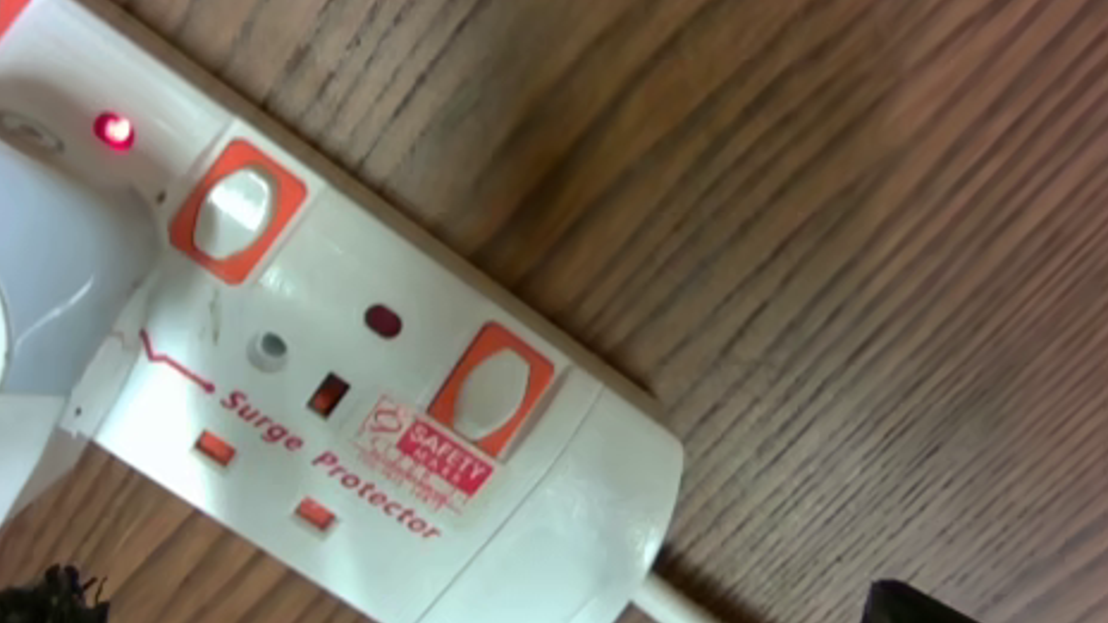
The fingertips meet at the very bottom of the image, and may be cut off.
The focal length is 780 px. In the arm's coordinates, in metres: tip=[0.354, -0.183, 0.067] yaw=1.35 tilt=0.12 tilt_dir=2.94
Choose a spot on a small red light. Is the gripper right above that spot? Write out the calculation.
Small red light: at (113, 125)
Where the gripper would land: (487, 446)
Error right in the image ≈ -0.062 m
Error up in the image ≈ 0.056 m
Image right, in the arm's axes = (cos(yaw), sin(yaw)) = (cos(1.35), sin(1.35)) = (0.219, 0.976)
Image up, in the arm's axes = (-sin(yaw), cos(yaw)) = (-0.976, 0.219)
Move = error right * image right + error up * image up = -0.062 * (0.219, 0.976) + 0.056 * (-0.976, 0.219) = (-0.068, -0.048) m
Goal = tip + move = (0.354, -0.183) + (-0.068, -0.048) = (0.286, -0.231) m
Distance to move = sqrt((-0.068)^2 + (-0.048)^2) = 0.083 m
Lined up (within 0.02 m)? 0.083 >= 0.02, so no
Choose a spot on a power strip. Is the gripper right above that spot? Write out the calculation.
Power strip: at (356, 404)
Where the gripper would land: (487, 446)
Error right in the image ≈ -0.023 m
Error up in the image ≈ 0.008 m
Image right, in the arm's axes = (cos(yaw), sin(yaw)) = (cos(1.35), sin(1.35)) = (0.219, 0.976)
Image up, in the arm's axes = (-sin(yaw), cos(yaw)) = (-0.976, 0.219)
Move = error right * image right + error up * image up = -0.023 * (0.219, 0.976) + 0.008 * (-0.976, 0.219) = (-0.013, -0.021) m
Goal = tip + move = (0.354, -0.183) + (-0.013, -0.021) = (0.341, -0.204) m
Distance to move = sqrt((-0.013)^2 + (-0.021)^2) = 0.025 m
Lined up (within 0.02 m)? 0.025 >= 0.02, so no
